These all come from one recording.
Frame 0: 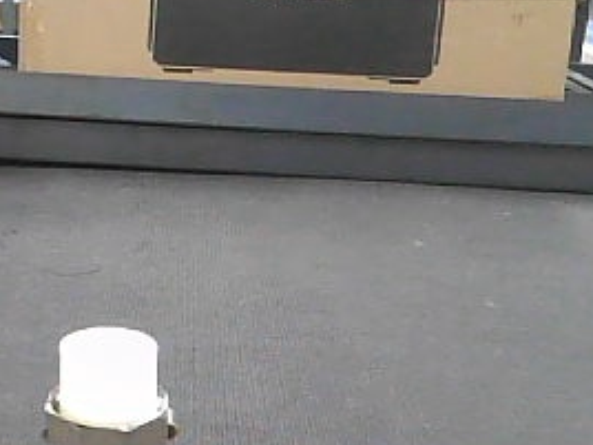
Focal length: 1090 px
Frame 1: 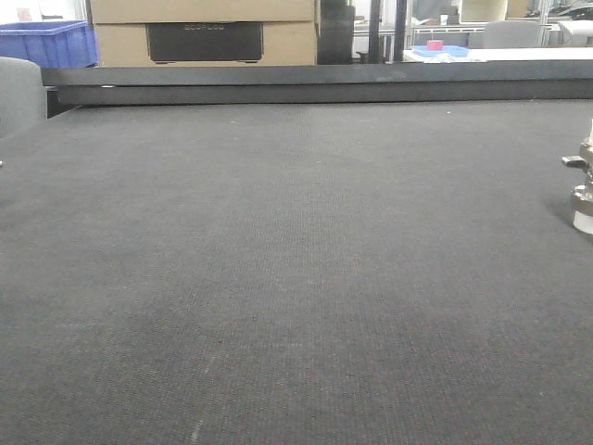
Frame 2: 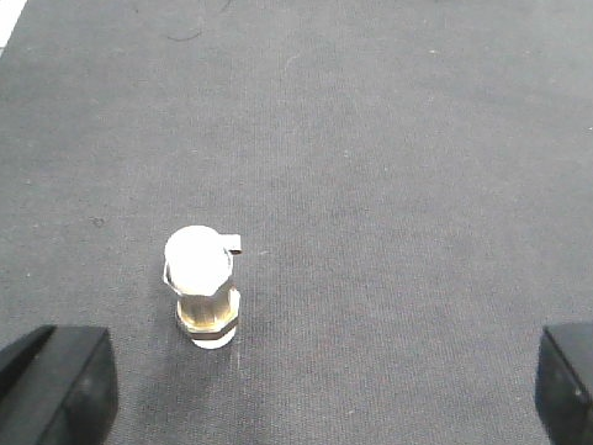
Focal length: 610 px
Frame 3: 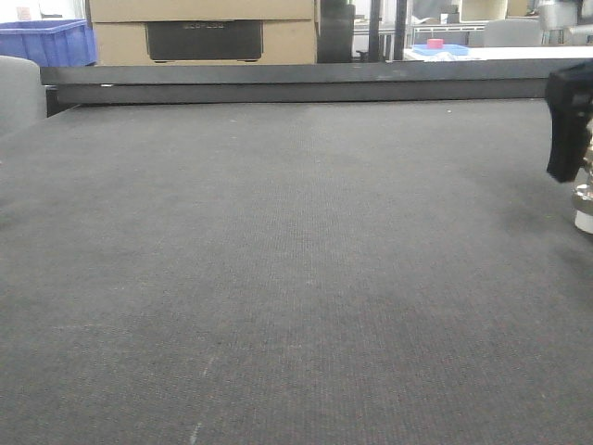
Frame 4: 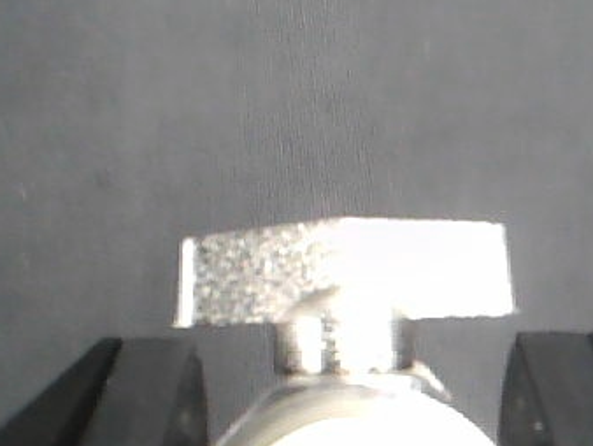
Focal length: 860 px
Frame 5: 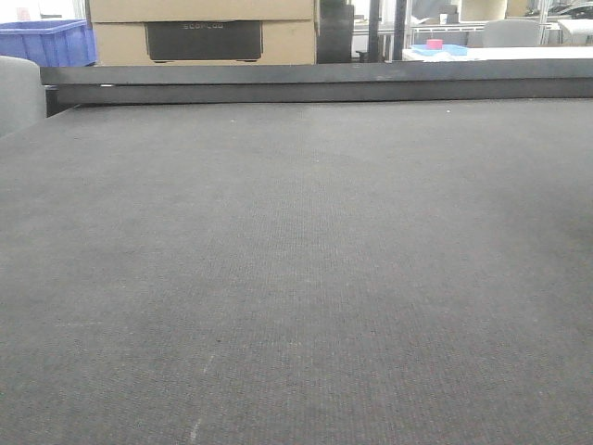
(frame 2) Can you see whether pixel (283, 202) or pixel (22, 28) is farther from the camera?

pixel (22, 28)

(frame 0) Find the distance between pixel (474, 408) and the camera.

approximately 56.0cm

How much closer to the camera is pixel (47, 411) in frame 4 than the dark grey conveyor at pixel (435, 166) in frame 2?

44.0cm

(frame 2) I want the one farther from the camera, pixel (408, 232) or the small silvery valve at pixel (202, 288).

pixel (408, 232)

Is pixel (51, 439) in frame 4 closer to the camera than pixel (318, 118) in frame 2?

yes

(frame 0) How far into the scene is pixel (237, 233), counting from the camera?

approximately 79.8cm

